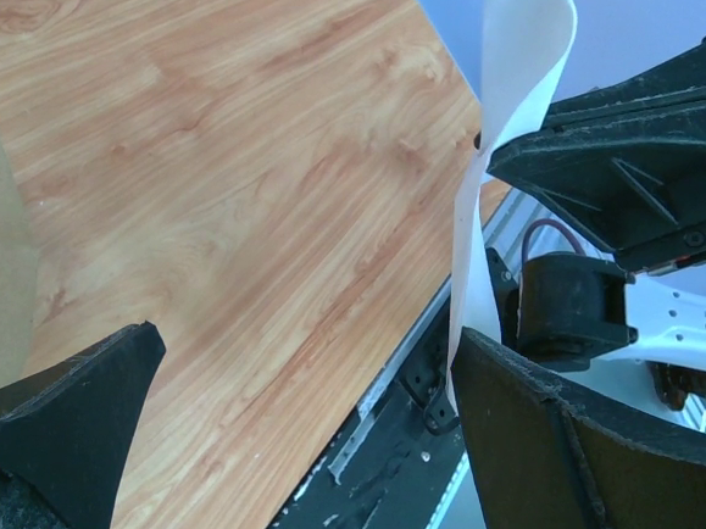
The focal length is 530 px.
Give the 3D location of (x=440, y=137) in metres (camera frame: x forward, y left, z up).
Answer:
(0.576, -0.092, 0.136)

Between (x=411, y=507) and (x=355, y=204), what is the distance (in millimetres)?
260

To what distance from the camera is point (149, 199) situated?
1.140 feet

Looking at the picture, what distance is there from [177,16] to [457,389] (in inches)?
14.65

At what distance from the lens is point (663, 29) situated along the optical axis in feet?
1.853

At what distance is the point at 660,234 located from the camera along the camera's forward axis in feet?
0.640

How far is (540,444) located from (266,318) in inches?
12.09

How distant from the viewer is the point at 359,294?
1.486 ft

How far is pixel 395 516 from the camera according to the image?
16.54 inches

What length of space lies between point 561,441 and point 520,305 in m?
0.361

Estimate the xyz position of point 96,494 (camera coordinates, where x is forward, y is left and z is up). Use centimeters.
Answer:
(10.6, 5.4, -4.9)

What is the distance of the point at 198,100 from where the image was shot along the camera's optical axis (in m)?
0.390

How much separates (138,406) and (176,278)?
225 mm

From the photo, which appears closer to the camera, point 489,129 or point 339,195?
point 489,129

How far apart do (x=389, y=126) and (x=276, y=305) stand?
0.760 ft

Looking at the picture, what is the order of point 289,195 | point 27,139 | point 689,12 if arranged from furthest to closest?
point 689,12, point 289,195, point 27,139

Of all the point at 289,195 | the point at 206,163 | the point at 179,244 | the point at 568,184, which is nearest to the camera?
the point at 568,184

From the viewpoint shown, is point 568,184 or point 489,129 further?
point 568,184

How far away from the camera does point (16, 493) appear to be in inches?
2.94

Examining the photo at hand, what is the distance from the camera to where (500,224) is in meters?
0.609

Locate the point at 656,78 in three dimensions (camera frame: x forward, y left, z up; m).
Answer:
(0.162, -0.088, 0.054)

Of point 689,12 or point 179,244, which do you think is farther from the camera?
point 689,12

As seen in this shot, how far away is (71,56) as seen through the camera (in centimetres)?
33.3
